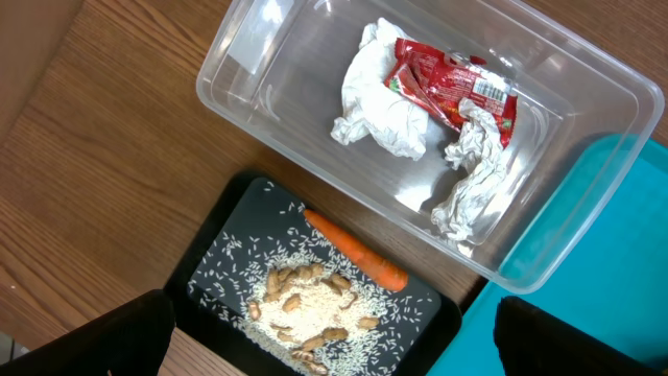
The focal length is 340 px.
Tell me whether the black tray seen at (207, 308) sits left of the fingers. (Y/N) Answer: Y
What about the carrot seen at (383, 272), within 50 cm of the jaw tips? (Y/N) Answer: Y
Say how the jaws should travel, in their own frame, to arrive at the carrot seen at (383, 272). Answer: Right by 4.9 cm / down by 15.4 cm / forward by 20.1 cm
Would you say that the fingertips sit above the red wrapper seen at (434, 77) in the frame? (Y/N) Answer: N
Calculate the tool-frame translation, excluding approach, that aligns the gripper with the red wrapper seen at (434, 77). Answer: Right by 9.1 cm / up by 2.8 cm
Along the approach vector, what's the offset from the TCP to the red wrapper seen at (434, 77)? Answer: ~25.2 cm
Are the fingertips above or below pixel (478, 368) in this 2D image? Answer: Above
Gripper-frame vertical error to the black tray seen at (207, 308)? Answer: Down by 21.9 cm
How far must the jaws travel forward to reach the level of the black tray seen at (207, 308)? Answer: ~21.5 cm
